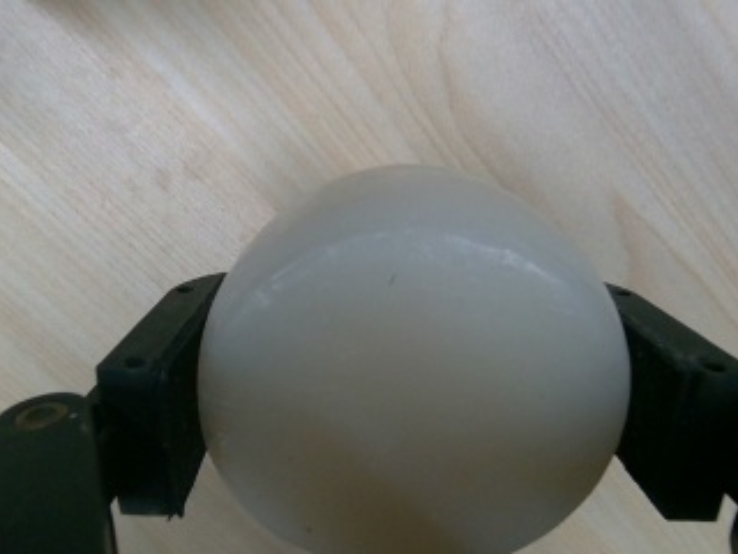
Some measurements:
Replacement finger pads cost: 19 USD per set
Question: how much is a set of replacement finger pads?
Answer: A set of replacement finger pads costs 19 USD.

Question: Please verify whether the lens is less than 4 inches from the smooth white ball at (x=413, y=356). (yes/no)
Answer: yes

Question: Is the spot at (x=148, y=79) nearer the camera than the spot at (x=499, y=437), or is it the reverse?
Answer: the spot at (x=499, y=437)

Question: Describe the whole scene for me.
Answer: A smooth, rounded off-white object is held between two black gripper fingers, one on each side. Behind it is a pale surface with a wood-grain pattern. The light is fairly dim, with a soft sheen across the upper part of the object.

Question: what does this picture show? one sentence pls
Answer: A black two-fingered gripper holding a smooth, round, whitish object over a light wood-grain surface.

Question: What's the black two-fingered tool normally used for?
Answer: It's a gripper, used for grasping and holding objects.

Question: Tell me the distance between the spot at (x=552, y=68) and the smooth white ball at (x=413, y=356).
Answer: 3.8 inches

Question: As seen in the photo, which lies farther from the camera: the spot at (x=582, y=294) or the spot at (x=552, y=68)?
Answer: the spot at (x=552, y=68)

